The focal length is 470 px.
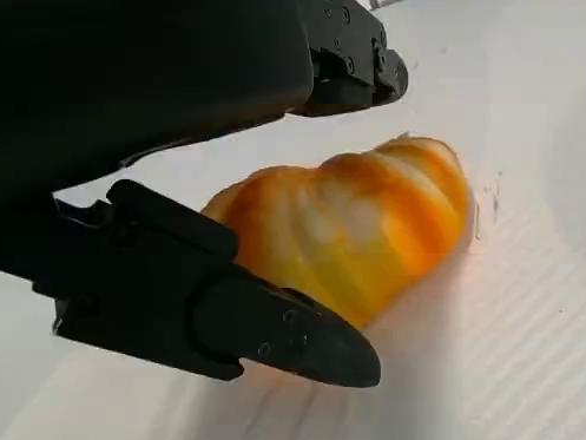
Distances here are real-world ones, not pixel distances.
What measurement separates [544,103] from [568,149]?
0.036 metres

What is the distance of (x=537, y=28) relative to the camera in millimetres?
239

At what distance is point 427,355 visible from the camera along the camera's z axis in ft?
0.422

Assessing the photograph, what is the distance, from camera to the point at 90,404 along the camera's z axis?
7.58 inches

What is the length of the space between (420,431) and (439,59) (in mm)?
220

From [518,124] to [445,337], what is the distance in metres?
0.105

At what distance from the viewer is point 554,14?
0.793 ft

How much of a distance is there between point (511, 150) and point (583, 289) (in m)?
0.074

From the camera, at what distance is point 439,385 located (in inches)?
4.73

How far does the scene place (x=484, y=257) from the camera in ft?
0.474

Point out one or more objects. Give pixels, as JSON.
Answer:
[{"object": "bread", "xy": [349, 223]}]

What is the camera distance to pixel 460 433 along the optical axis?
10.8 cm

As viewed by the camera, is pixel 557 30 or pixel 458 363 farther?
pixel 557 30

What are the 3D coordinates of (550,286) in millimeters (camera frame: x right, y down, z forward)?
(72, 19, 125)

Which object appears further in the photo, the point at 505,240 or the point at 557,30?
the point at 557,30

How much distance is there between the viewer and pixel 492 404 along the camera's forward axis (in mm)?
109

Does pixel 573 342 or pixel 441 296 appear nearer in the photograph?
pixel 573 342

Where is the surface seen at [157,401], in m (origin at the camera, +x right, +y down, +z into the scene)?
(-0.049, 0.067, 0.173)
